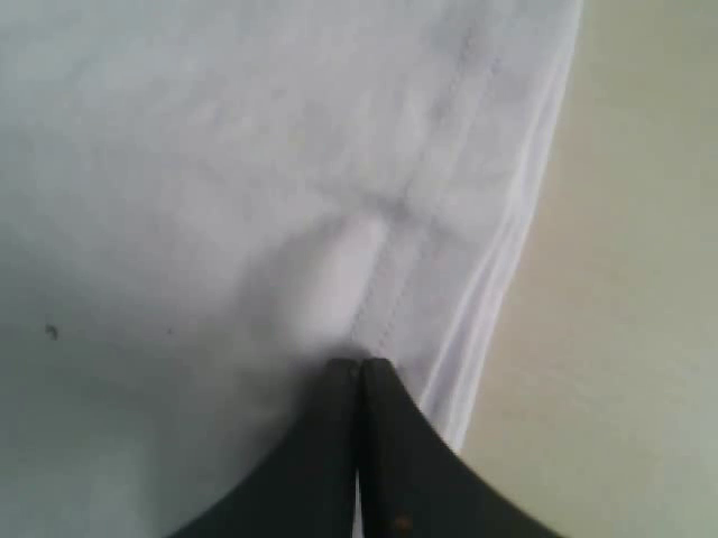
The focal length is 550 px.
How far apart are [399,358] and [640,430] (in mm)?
62

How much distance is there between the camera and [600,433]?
0.13 metres

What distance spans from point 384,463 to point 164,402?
2.04 inches

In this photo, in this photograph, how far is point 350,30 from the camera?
0.390ft

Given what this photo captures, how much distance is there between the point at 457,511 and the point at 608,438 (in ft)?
0.26

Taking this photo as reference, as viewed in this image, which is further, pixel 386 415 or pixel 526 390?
pixel 526 390

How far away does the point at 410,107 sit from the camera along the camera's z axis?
116mm

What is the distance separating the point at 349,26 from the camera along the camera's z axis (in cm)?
11.9

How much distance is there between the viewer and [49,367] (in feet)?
0.35

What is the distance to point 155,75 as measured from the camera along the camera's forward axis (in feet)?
0.38

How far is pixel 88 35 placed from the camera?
118mm

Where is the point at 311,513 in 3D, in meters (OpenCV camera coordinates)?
(-0.005, 0.031, 0.065)

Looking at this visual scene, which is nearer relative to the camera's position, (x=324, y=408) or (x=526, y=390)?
(x=324, y=408)

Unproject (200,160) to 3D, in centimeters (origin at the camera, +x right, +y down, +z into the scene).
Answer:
(-3.1, -1.8, 11.1)

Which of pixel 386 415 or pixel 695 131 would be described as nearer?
pixel 386 415

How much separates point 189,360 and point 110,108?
0.05 metres

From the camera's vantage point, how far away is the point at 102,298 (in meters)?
0.11

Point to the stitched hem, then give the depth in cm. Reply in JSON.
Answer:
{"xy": [450, 181], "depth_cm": 11.3}
